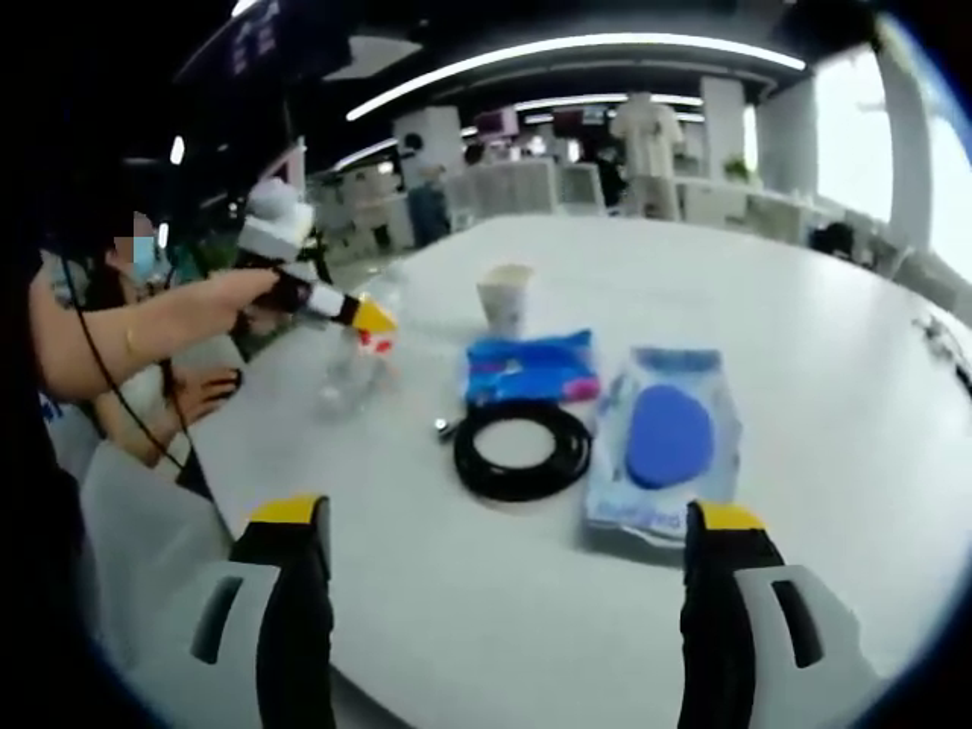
What's the z-distance of the paper cup at (x=501, y=287) from the camera? 0.351 m.
Along whichever side is longest, how long is the blue packet at (x=549, y=368)? 0.125 m.
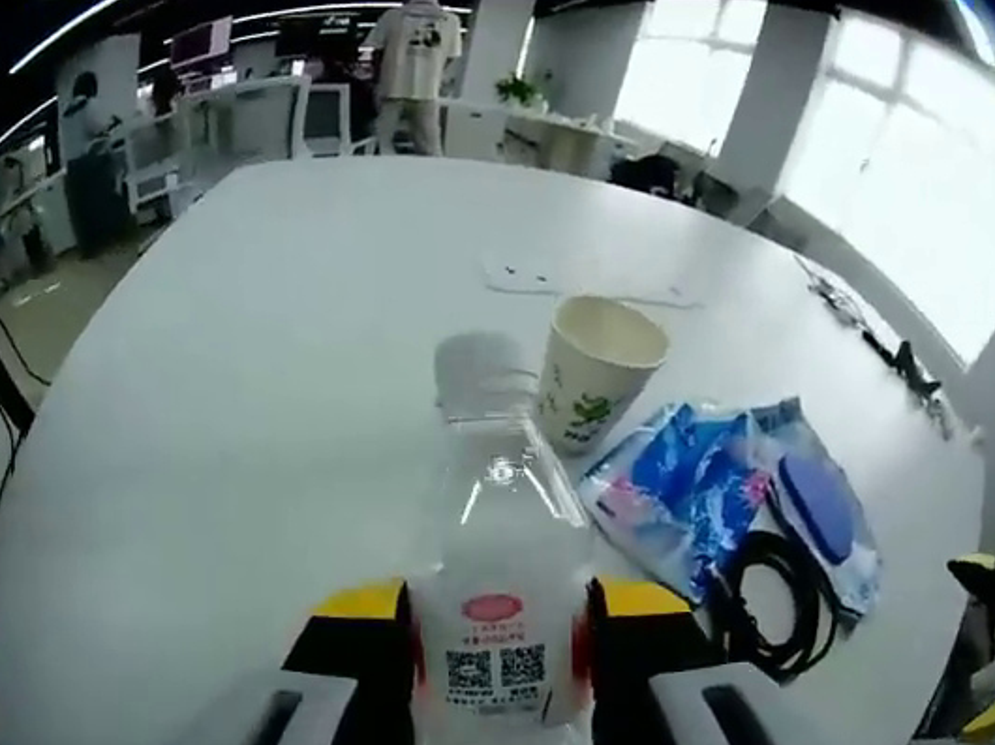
What's the z-distance of the white paper cup at (x=584, y=359) from the camera? 0.196 m.
Along whichever side is longest, how long is the white paper cup at (x=584, y=359)? 0.093 m.
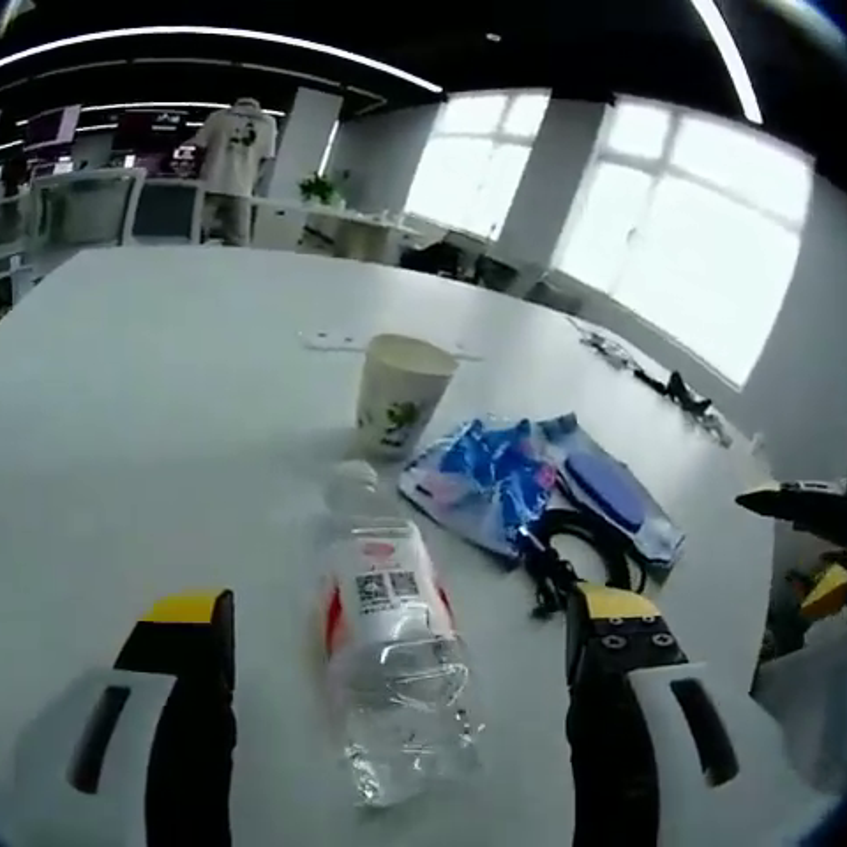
What's the z-distance of the white paper cup at (x=408, y=371) from the camera? 0.245 m.
